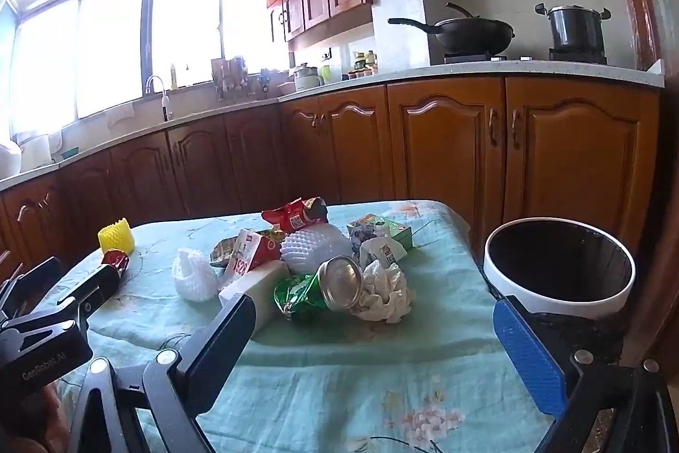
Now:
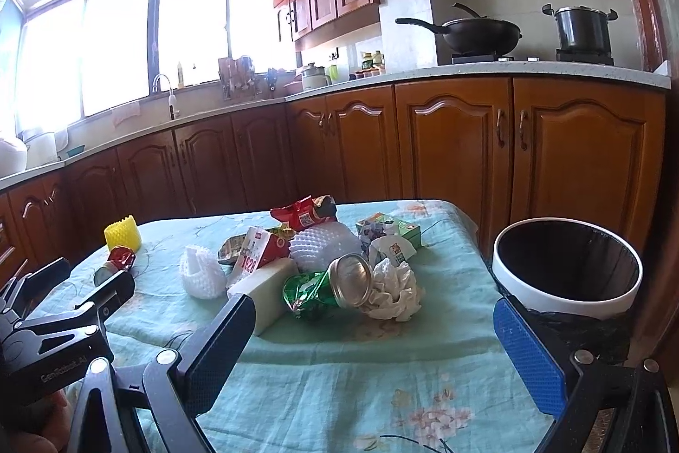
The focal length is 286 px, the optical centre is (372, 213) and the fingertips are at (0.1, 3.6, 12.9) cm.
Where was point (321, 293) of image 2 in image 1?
[311, 295]
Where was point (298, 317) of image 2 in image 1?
[289, 319]
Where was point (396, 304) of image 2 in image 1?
[385, 306]
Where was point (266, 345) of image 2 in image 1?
[258, 348]
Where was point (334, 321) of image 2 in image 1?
[326, 323]
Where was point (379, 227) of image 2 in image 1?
[370, 229]
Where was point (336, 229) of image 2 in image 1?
[326, 231]
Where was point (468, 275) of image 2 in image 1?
[459, 276]
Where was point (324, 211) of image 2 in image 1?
[315, 212]
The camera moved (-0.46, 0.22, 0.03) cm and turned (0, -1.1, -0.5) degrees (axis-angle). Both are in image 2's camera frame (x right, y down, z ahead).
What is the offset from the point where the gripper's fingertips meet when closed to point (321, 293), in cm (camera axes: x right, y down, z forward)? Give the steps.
In image 1: (311, 295)
Lens distortion: small
With the camera's turn undone = (311, 295) rotated by (0, 1.1, 0.5) degrees = (316, 294)
Parallax in x = 316 − 321 = -5 px, too small to triangulate
Depth ≈ 22.2 cm
Right of the camera ≈ -4.1 cm
Down from the camera ≈ 6.4 cm
From the fingertips = (right, down, depth) − fingertips = (-4.1, 6.4, 22.2) − (0.1, 3.6, 12.9) = (-4.2, 2.8, 9.3) cm
Would the fingertips close on that exact spot? no
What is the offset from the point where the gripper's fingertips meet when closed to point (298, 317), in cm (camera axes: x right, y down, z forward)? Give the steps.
In image 1: (289, 319)
Lens distortion: small
With the camera's turn undone = (289, 319) rotated by (0, 1.1, 0.5) degrees = (294, 318)
Parallax in x = 294 − 298 = -4 px, too small to triangulate
Depth ≈ 25.3 cm
Right of the camera ≈ -7.1 cm
Down from the camera ≈ 9.8 cm
From the fingertips = (right, down, depth) − fingertips = (-7.1, 9.8, 25.3) − (0.1, 3.6, 12.9) = (-7.2, 6.2, 12.4) cm
Would the fingertips close on that exact spot? no
